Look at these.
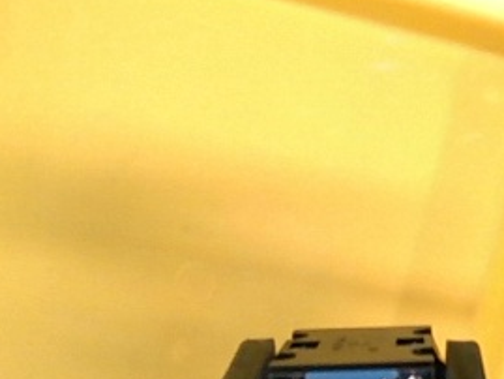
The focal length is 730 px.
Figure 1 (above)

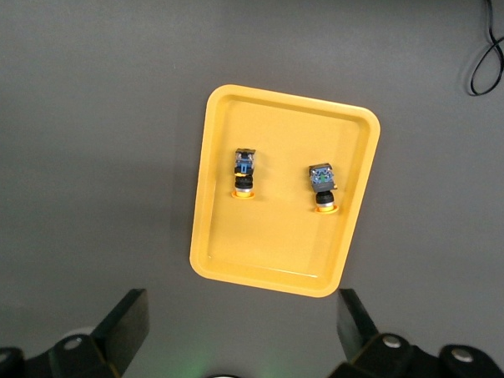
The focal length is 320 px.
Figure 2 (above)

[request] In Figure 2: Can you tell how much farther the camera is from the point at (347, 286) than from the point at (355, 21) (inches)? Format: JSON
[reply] {"value_in": 5.0}
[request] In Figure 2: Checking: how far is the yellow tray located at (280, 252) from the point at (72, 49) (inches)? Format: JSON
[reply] {"value_in": 18.8}
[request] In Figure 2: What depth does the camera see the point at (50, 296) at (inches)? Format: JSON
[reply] {"value_in": 25.6}
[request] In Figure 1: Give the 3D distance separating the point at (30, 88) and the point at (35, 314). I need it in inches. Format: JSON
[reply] {"value_in": 3.5}
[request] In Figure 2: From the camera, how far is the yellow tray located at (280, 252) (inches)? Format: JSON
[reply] {"value_in": 22.8}
